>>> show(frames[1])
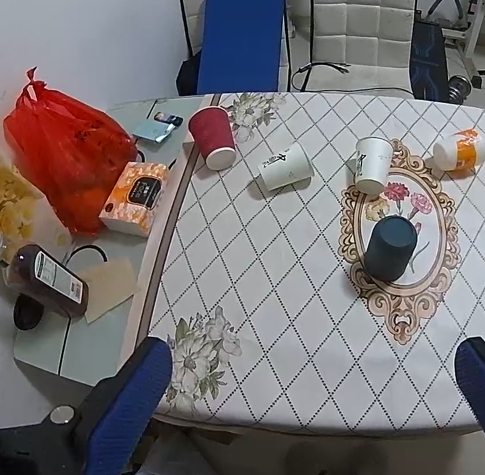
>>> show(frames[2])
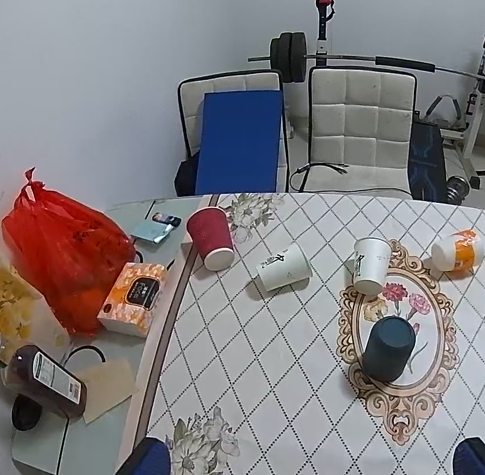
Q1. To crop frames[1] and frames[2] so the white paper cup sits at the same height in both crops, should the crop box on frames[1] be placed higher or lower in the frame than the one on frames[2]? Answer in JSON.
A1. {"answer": "higher"}

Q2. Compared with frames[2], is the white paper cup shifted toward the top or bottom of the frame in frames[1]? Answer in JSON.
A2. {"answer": "top"}

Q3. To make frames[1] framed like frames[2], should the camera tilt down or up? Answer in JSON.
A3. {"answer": "up"}

